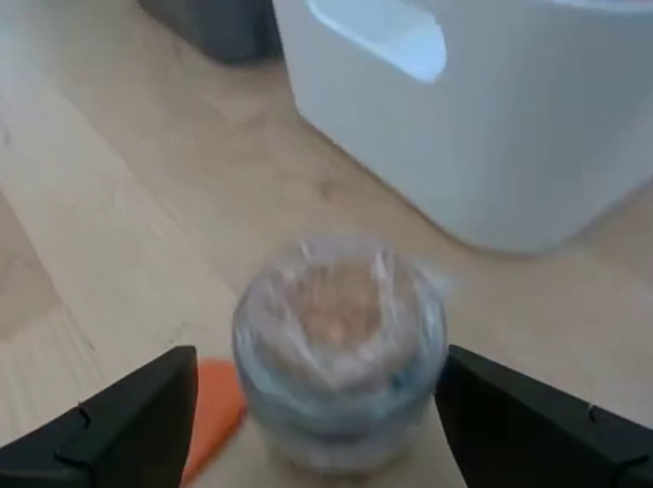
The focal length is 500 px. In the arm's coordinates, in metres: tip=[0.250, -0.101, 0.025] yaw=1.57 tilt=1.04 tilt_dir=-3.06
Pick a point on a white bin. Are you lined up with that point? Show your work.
White bin: at (540, 106)
Spot straight below the gripper: (313, 362)
Offset right in the image: about 0.053 m
Offset up in the image: about 0.040 m
Image right, in the arm's axes = (cos(yaw), sin(yaw)) = (cos(1.57), sin(1.57)) = (0.001, 1.000)
Image up, in the arm's axes = (-sin(yaw), cos(yaw)) = (-1.000, 0.001)
Move = offset right * image right + offset up * image up = 0.053 * (0.001, 1.000) + 0.040 * (-1.000, 0.001) = (-0.040, 0.053) m
New position = tip + move = (0.250, -0.101) + (-0.040, 0.053) = (0.210, -0.048) m
Distance to move = sqrt((-0.040)^2 + 0.053^2) = 0.066 m
Lined up (within 0.02 m)? 0.066 >= 0.02, so no
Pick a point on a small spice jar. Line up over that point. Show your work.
Small spice jar: at (340, 356)
Spot straight below the gripper: (313, 362)
Offset right in the image: about 0.006 m
Offset up in the image: about -0.013 m
Image right, in the arm's axes = (cos(yaw), sin(yaw)) = (cos(1.57), sin(1.57)) = (0.001, 1.000)
Image up, in the arm's axes = (-sin(yaw), cos(yaw)) = (-1.000, 0.001)
Move = offset right * image right + offset up * image up = 0.006 * (0.001, 1.000) + (-0.013) * (-1.000, 0.001) = (0.013, 0.006) m
New position = tip + move = (0.250, -0.101) + (0.013, 0.006) = (0.263, -0.095) m
Distance to move = sqrt(0.013^2 + 0.006^2) = 0.014 m
Lined up before the move (within 0.02 m)? 0.014 < 0.02, so yes
